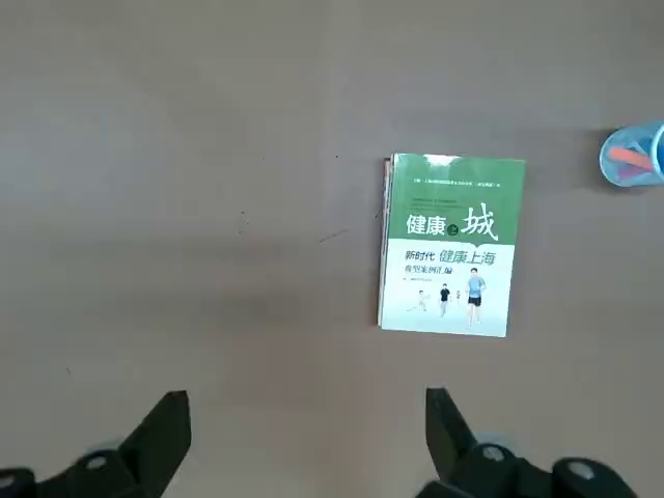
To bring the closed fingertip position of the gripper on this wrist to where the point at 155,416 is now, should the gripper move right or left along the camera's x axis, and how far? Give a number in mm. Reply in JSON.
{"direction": "left", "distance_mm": 45}

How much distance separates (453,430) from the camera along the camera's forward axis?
11.0cm

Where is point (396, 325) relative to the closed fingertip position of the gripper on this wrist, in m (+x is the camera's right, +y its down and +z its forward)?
(0.096, 0.048, 0.400)

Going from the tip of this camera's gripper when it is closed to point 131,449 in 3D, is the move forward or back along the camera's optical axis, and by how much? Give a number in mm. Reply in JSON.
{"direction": "back", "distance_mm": 50}

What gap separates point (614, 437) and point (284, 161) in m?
0.654

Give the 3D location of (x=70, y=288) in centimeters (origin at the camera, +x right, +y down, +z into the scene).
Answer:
(-39.0, 5.7, 59.0)

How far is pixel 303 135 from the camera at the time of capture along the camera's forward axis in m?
0.564

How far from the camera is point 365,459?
620 millimetres

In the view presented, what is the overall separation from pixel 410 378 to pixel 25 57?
2.335 feet

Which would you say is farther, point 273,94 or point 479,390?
point 479,390

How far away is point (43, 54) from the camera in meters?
0.551

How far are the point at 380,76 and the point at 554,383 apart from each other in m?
0.523

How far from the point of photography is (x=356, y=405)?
61.1cm

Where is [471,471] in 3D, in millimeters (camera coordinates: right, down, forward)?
(31, 50, 90)

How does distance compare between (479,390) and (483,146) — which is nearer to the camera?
(483,146)

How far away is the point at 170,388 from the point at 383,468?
35.1 cm

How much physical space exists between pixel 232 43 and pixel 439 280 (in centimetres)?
43.2

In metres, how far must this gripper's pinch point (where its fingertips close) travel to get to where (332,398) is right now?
0.485

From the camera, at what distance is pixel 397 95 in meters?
0.557

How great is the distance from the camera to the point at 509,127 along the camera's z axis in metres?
0.562

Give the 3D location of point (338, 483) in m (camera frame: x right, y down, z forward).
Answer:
(0.008, 0.366, 0.625)

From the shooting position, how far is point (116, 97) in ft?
1.829

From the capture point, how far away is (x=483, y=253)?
54.3 cm

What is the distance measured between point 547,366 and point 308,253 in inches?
15.69
